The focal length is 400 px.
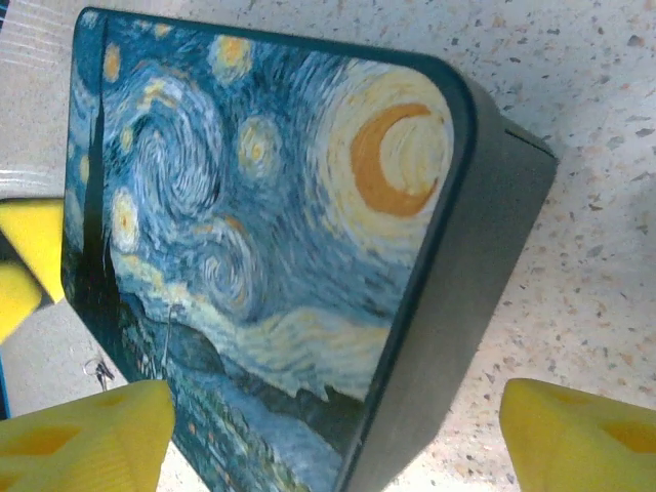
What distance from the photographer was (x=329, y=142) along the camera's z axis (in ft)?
0.264

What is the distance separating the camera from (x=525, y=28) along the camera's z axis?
0.123m

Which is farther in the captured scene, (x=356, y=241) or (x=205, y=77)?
(x=205, y=77)

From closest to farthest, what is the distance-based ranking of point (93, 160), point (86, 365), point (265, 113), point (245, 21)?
point (265, 113) → point (93, 160) → point (245, 21) → point (86, 365)

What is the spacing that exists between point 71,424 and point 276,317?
44 mm

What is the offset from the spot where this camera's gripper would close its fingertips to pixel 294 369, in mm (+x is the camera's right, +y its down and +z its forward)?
(-9, -7, 0)

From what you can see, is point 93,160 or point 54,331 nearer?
point 93,160

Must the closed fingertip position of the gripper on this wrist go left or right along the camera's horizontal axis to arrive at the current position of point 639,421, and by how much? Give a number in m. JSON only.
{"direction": "right", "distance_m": 0.054}

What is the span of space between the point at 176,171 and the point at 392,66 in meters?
0.074

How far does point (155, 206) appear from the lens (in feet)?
0.422

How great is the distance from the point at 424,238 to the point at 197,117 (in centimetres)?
7.4

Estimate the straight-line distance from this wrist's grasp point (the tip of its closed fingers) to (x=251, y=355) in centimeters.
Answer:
2.5

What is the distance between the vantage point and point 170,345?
0.130m

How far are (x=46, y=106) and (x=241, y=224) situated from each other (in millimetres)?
429

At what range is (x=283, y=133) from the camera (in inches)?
3.49

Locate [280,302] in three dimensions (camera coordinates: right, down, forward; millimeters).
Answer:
(-12, 12, 94)

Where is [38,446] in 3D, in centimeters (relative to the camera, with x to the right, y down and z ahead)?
(-5.2, 3.5, 7.1)

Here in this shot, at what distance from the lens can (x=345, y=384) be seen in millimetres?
83

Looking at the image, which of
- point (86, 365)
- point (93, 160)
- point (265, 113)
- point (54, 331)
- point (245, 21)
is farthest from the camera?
point (54, 331)

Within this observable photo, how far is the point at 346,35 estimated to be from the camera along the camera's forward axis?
166 millimetres

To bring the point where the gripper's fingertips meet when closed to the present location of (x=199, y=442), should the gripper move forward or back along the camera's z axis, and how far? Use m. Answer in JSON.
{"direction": "forward", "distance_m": 0.031}

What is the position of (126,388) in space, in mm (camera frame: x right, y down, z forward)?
(-44, 30, 86)

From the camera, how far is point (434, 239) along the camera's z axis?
0.223ft

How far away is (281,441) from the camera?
0.099m

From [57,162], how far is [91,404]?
0.407 m

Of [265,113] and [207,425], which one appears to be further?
[207,425]

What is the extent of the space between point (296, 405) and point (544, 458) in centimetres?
5.2
